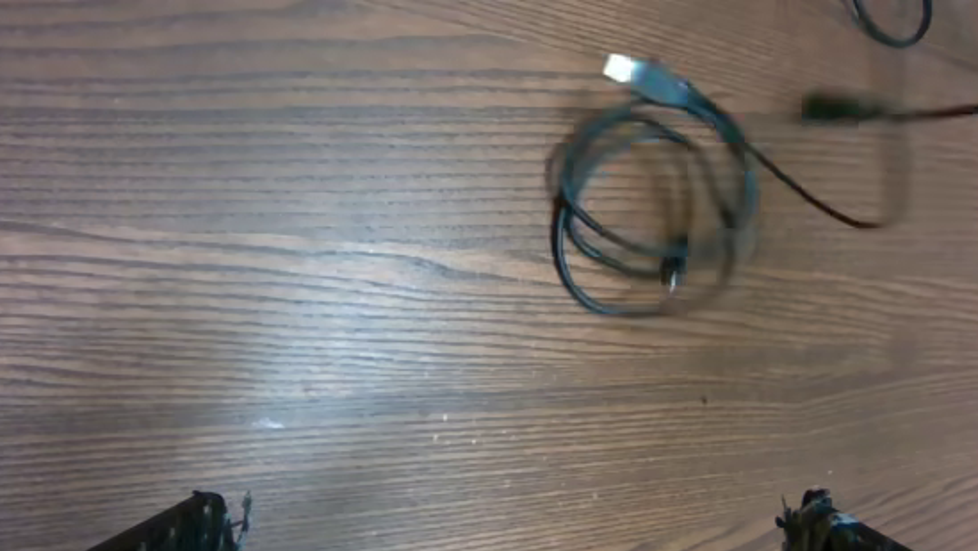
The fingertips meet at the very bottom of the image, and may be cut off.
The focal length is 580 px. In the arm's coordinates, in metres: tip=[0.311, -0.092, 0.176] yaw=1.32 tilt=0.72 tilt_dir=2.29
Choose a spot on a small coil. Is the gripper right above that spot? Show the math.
Small coil: pixel (563, 232)
Spot straight below the gripper: (333, 438)
Error right in the picture ≈ 0.118 m
Error up in the picture ≈ 0.109 m
Picture right, in the arm's axes = (cos(yaw), sin(yaw)) = (cos(1.32), sin(1.32)) = (0.248, 0.969)
Picture up, in the arm's axes = (-sin(yaw), cos(yaw)) = (-0.969, 0.248)
Move = error right · picture right + error up · picture up = 0.118 · (0.248, 0.969) + 0.109 · (-0.969, 0.248) = (-0.076, 0.141) m
Goal = tip + move = (0.311, -0.092) + (-0.076, 0.141) = (0.235, 0.049) m
Length of the move = √((-0.076)² + 0.141²) = 0.160 m
Lined up (within 0.02 m)? 0.160 ≥ 0.02, so no
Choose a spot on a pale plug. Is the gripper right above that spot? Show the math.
Pale plug: pixel (622, 72)
Spot straight below the gripper: (333, 438)
Error right in the picture ≈ 0.159 m
Error up in the picture ≈ 0.213 m
Picture right, in the arm's axes = (cos(yaw), sin(yaw)) = (cos(1.32), sin(1.32)) = (0.248, 0.969)
Picture up, in the arm's axes = (-sin(yaw), cos(yaw)) = (-0.969, 0.248)
Move = error right · picture right + error up · picture up = 0.159 · (0.248, 0.969) + 0.213 · (-0.969, 0.248) = (-0.167, 0.207) m
Goal = tip + move = (0.311, -0.092) + (-0.167, 0.207) = (0.144, 0.115) m
Length of the move = √((-0.167)² + 0.207²) = 0.266 m
Lined up (within 0.02 m)? 0.266 ≥ 0.02, so no
